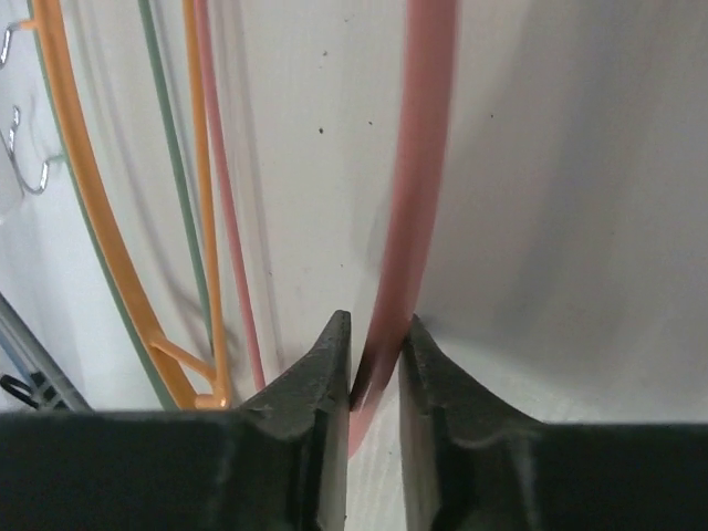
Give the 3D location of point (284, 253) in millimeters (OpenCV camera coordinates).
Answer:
(-26, -4, 184)

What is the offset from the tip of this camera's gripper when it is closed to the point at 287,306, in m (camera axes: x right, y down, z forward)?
(-0.034, 0.000, 0.043)

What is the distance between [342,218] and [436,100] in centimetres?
5.2

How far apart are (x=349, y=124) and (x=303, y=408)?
0.310 feet

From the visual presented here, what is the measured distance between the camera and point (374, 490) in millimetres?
187

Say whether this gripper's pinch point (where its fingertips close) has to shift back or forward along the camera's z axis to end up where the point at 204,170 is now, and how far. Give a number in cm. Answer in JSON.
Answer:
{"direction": "forward", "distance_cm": 5.0}

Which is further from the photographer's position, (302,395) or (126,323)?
(126,323)

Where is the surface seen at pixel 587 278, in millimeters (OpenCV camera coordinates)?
(55, 3, 108)

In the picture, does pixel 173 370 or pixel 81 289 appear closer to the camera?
pixel 173 370

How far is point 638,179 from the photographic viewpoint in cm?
9.5

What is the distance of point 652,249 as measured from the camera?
9.7 centimetres

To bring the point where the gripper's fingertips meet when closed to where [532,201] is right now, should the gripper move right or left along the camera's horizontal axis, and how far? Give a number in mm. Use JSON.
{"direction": "right", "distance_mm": 35}

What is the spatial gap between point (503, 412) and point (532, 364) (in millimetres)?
54

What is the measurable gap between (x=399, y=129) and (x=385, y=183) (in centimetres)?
1.6

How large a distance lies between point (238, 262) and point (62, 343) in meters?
0.335

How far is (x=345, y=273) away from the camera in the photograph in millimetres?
164

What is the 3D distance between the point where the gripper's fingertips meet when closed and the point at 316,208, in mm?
44

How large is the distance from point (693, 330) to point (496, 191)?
53mm

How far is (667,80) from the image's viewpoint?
8.7 centimetres

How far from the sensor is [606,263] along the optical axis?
0.342 feet

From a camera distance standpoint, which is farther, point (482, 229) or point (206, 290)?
point (206, 290)

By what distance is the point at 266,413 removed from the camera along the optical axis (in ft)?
0.243

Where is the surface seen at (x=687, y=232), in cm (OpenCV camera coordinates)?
(6.7, -0.7, 9.2)

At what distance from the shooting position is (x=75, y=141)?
9.73 inches

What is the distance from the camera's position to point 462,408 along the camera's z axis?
0.249 feet

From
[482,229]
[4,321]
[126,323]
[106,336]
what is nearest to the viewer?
[482,229]

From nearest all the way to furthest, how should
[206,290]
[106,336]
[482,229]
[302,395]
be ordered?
[302,395] → [482,229] → [206,290] → [106,336]
